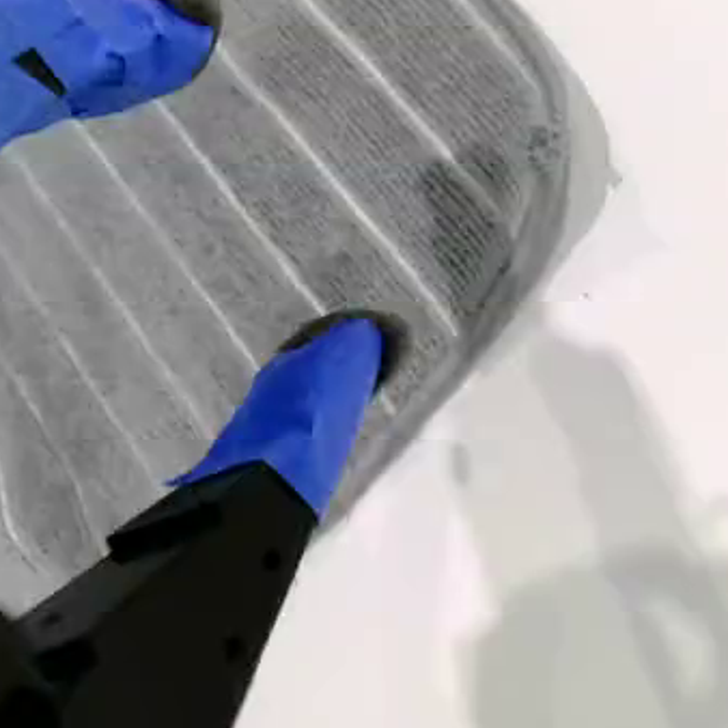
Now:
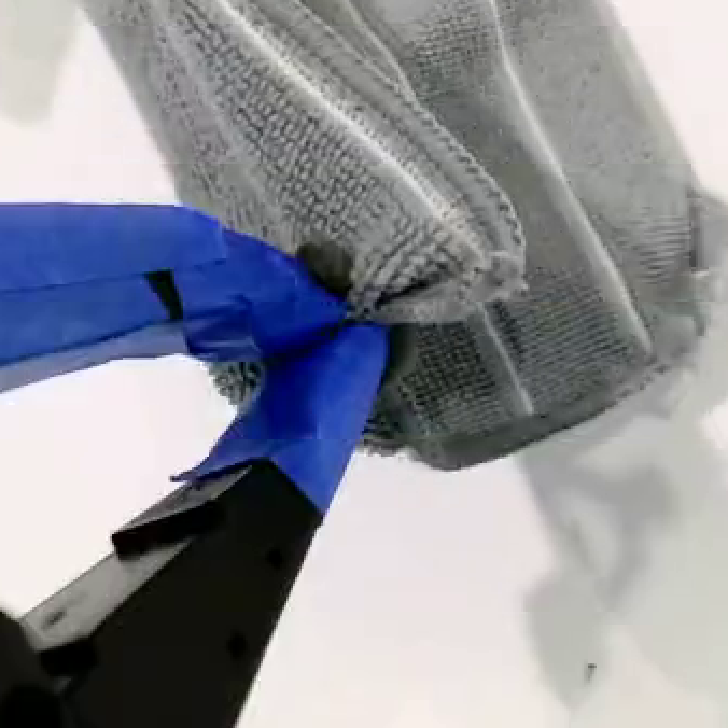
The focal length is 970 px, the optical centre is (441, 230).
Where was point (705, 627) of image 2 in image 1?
out of view
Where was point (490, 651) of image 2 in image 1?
out of view
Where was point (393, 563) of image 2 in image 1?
out of view
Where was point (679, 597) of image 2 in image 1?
out of view
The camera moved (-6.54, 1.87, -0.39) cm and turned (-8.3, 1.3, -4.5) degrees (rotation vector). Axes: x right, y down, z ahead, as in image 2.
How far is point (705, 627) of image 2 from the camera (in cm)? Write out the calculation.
Same point in image 1: out of view, so can't triangulate
Estimated depth ≈ 22.1 cm
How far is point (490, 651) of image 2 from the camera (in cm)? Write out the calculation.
Same point in image 1: out of view, so can't triangulate
Estimated depth ≈ 25.2 cm
